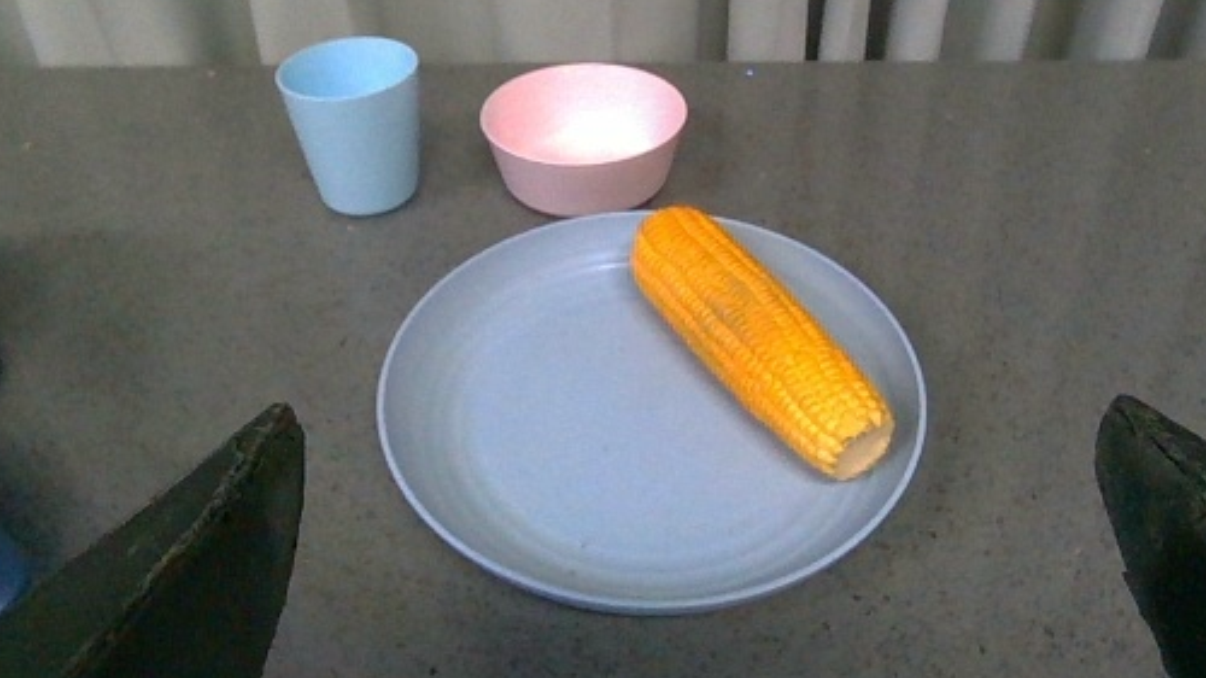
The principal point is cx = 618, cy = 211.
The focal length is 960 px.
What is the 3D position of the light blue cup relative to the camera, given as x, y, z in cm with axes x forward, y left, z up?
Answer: (50.7, 14.0, 5.6)
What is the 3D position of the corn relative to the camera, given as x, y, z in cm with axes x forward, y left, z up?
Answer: (41.0, -4.7, -4.1)
